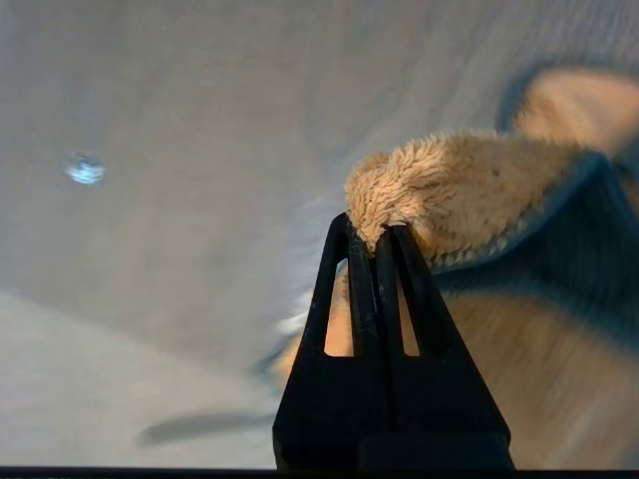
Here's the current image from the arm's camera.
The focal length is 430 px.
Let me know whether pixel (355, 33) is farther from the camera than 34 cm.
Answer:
no
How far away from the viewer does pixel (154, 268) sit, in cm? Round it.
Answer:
about 24 cm
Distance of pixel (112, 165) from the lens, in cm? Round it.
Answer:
about 24 cm
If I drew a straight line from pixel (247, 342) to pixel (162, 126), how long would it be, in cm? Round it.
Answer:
about 12 cm
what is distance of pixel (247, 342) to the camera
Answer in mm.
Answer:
about 216 mm
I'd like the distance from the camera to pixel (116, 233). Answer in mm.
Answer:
about 243 mm
